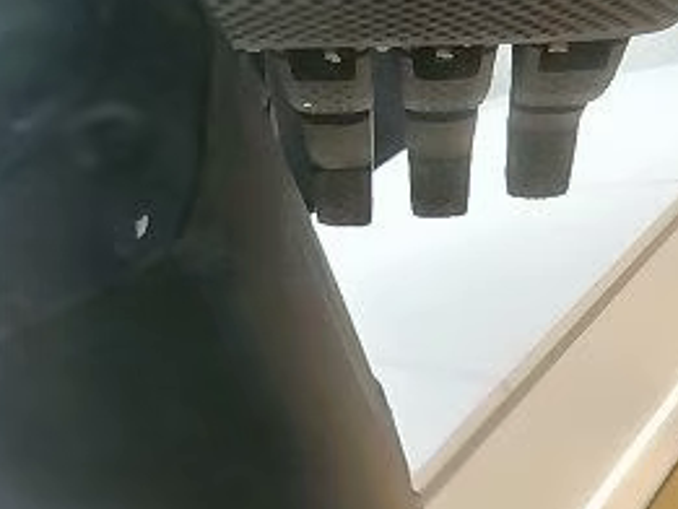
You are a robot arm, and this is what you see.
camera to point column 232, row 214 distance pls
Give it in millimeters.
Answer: approx. 56 mm
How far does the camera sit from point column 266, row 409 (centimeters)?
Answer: approx. 6.0 cm
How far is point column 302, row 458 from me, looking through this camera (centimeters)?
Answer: approx. 6.3 cm
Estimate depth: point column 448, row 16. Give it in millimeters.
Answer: approx. 84 mm
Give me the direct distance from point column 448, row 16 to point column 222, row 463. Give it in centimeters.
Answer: approx. 5.1 cm
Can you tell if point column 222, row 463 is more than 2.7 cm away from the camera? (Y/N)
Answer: Y
